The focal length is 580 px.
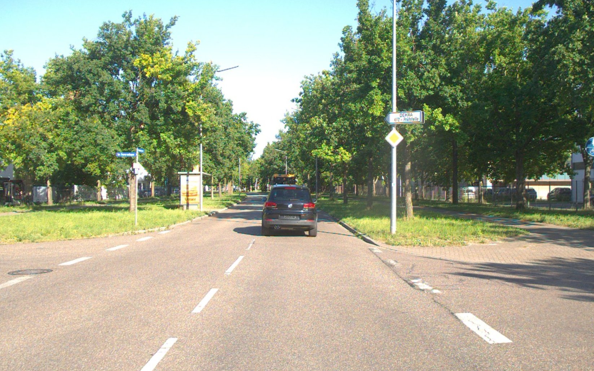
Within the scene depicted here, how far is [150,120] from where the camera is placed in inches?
1070

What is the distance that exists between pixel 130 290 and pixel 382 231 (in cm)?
1088

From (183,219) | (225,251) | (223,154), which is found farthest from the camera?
(223,154)

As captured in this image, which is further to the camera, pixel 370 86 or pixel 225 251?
pixel 370 86

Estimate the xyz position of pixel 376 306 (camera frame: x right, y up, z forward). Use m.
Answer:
(1.07, -1.54, 7.77)

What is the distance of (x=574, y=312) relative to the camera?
7.21 meters

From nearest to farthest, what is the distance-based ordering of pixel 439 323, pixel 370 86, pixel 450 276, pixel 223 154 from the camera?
pixel 439 323 < pixel 450 276 < pixel 370 86 < pixel 223 154

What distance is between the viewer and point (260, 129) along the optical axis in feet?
256

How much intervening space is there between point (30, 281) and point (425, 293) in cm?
672

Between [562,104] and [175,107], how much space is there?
18068 mm

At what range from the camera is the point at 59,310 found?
7586 mm

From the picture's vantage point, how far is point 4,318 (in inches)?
283

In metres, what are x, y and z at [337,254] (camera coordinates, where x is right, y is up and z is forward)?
(0.98, -1.60, 14.11)

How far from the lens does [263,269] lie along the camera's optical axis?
36.5 feet

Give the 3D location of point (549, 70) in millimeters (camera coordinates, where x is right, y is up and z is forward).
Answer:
(9019, 3922, 20563)

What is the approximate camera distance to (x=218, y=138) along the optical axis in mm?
44126

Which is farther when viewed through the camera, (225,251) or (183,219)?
(183,219)

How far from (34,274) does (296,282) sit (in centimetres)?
516

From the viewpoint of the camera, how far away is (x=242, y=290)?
896 cm

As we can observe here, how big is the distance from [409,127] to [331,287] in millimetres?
13667

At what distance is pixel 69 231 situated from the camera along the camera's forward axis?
20418 mm

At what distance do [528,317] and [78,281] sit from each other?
7.26 m

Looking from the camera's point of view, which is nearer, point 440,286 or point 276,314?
point 276,314
